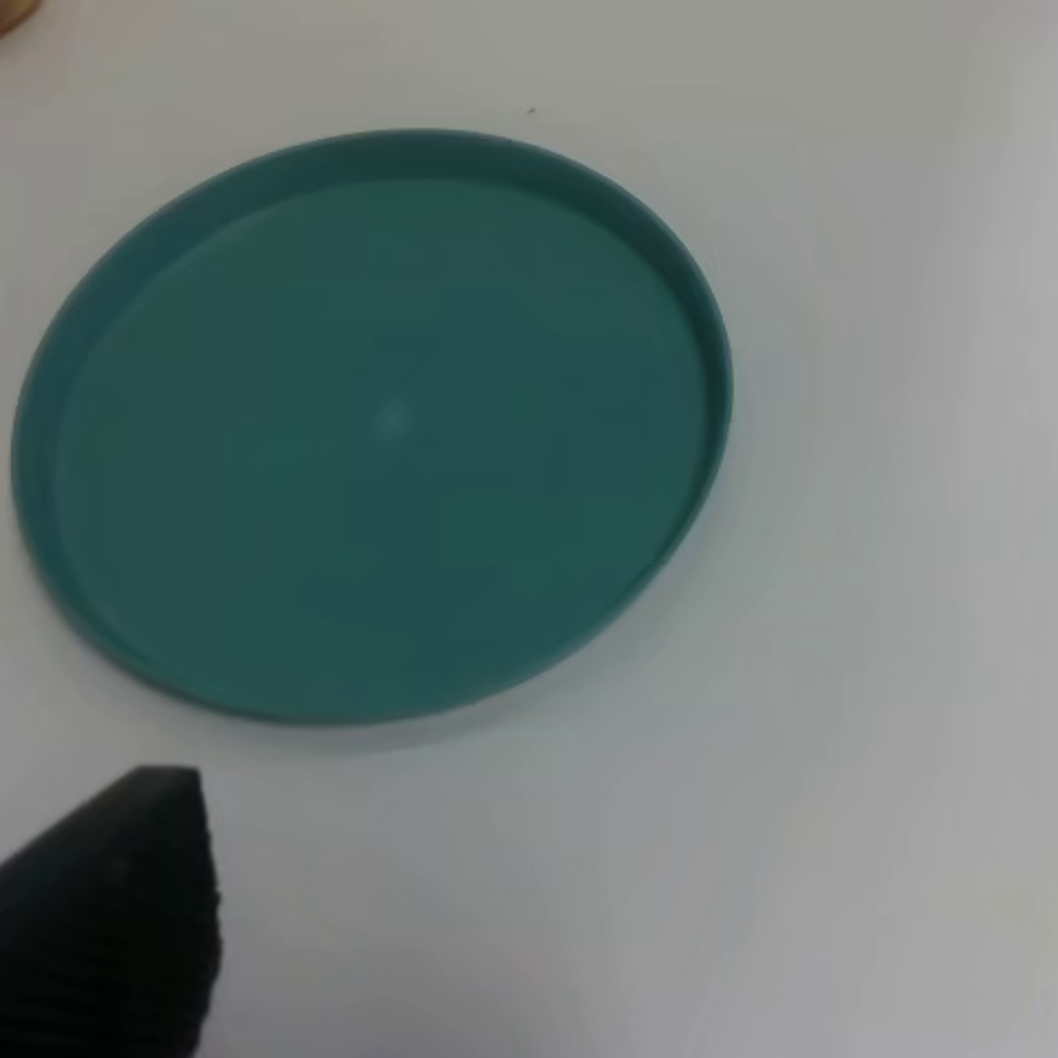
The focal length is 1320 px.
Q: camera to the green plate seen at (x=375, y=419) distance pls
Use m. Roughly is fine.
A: 0.44
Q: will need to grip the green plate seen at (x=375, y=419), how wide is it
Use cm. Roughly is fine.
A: 23
